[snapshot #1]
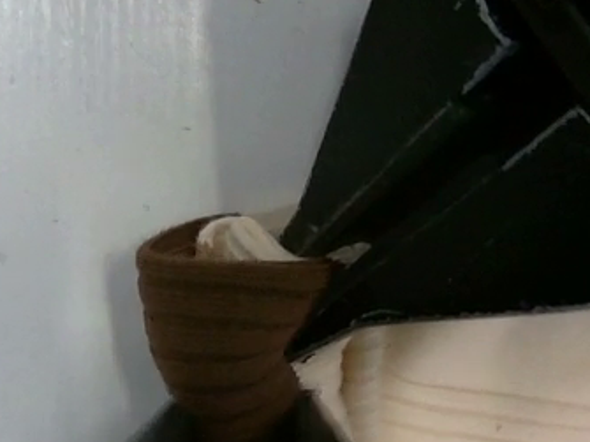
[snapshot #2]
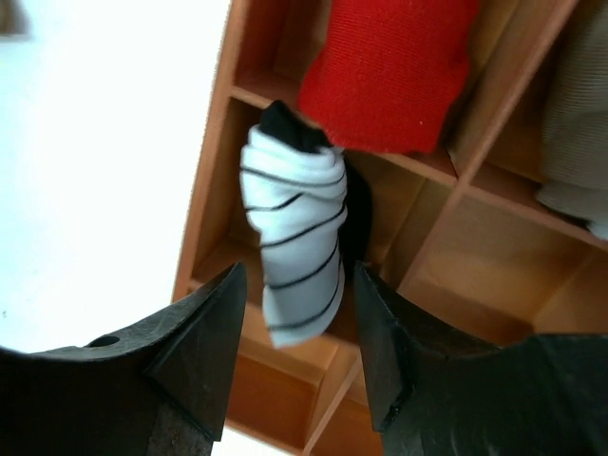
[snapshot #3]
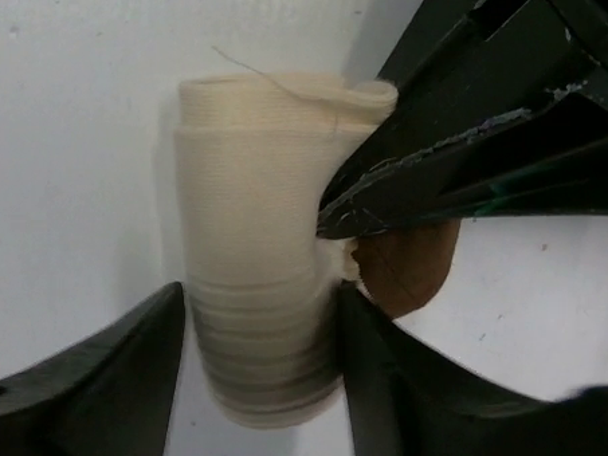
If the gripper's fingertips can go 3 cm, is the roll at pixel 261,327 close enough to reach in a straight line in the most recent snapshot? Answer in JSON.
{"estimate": true}
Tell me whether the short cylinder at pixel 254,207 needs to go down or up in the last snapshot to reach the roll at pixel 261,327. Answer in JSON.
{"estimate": "down"}
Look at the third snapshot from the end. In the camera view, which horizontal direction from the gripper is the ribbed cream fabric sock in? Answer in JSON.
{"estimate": "right"}
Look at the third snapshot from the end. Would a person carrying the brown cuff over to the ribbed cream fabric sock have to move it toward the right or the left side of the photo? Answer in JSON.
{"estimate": "right"}
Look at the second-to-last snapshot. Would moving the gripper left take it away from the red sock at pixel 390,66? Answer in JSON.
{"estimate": true}
